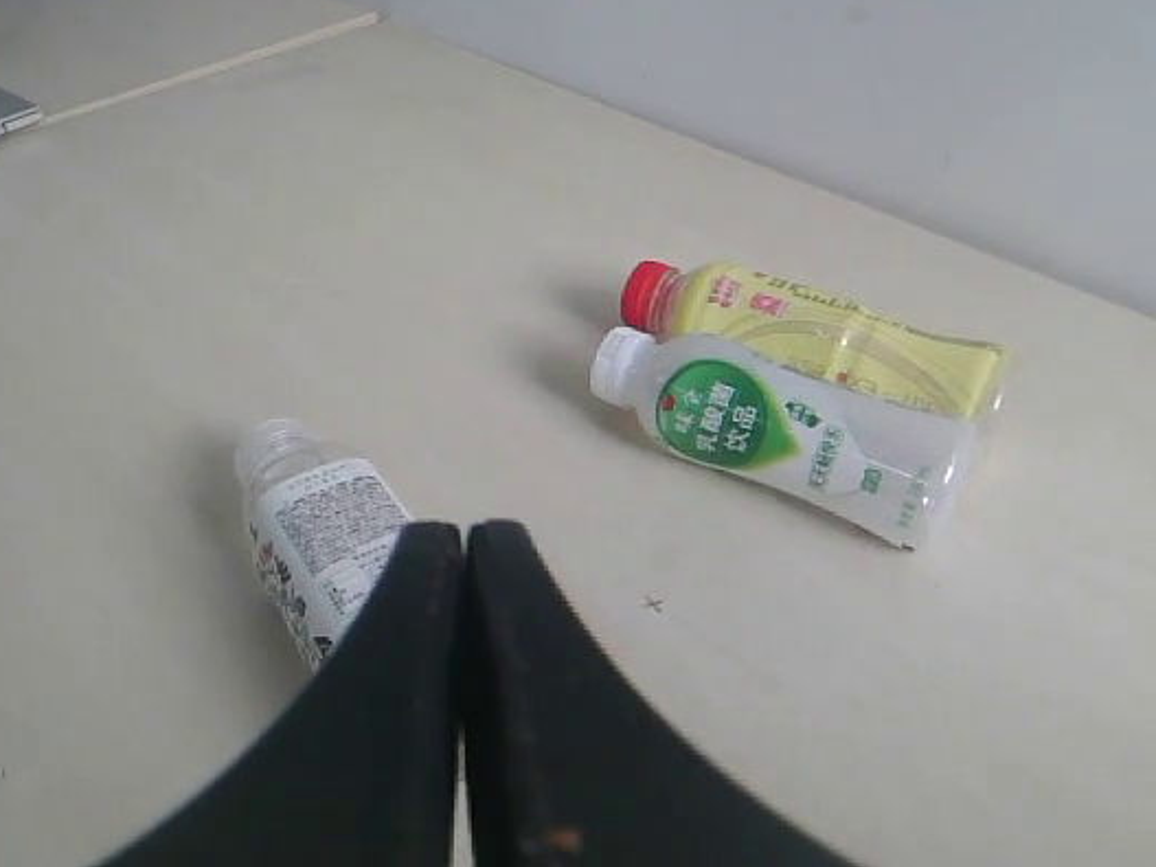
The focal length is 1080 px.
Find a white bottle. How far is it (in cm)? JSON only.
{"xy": [878, 462], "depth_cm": 48.6}
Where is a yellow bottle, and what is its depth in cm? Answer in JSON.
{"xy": [819, 332], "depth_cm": 55.7}
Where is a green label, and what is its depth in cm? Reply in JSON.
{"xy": [716, 413], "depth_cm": 52.1}
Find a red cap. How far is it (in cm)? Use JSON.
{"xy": [643, 286], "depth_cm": 62.4}
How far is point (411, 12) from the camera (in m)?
1.085
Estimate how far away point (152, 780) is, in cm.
42.2
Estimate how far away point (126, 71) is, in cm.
101.6
